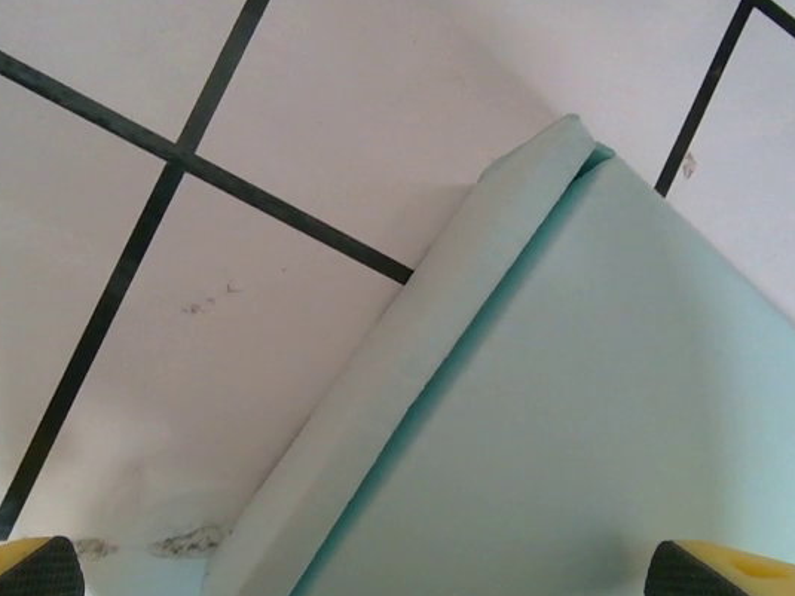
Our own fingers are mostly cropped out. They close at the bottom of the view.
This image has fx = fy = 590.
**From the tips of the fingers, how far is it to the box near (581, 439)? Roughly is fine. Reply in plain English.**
I estimate 4 centimetres.

